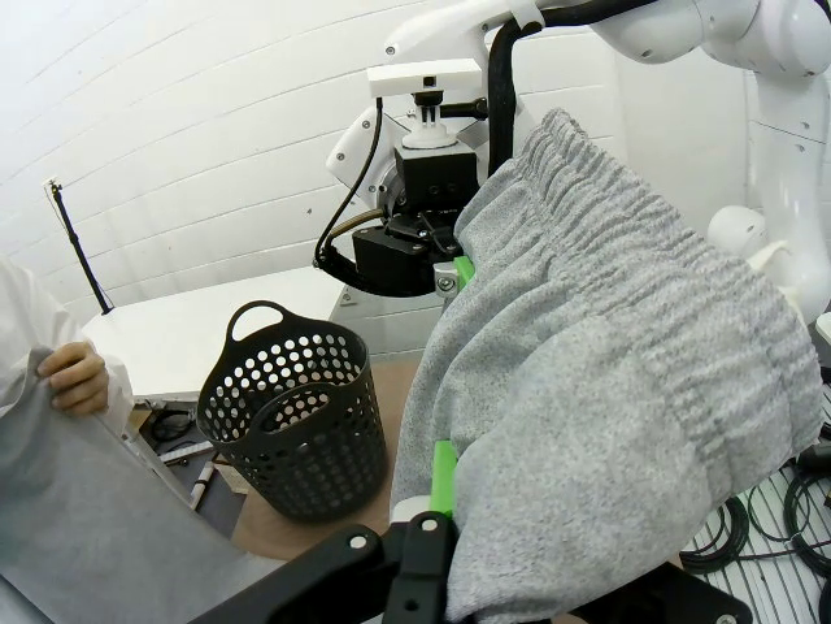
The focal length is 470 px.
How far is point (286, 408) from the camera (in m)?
0.723
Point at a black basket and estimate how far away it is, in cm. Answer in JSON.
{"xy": [304, 358], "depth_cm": 71.3}
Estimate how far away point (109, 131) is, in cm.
157.3
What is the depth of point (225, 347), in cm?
65.5
